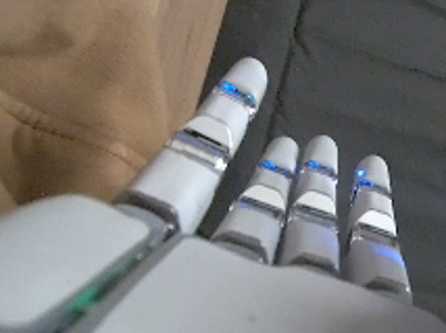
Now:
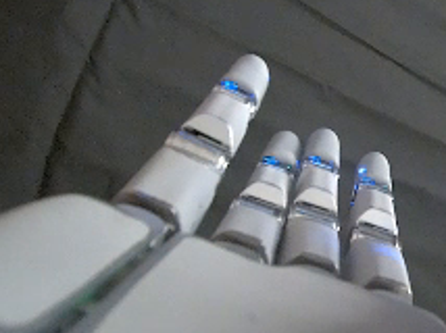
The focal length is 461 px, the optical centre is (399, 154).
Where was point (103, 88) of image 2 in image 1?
[289, 124]
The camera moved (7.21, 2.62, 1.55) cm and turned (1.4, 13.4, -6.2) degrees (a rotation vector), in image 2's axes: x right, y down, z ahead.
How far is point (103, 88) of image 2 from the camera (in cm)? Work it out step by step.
In image 1: (289, 124)
Lens distortion: small, but non-square pixels can throw off triangulation
Depth by eye ≈ 55.1 cm
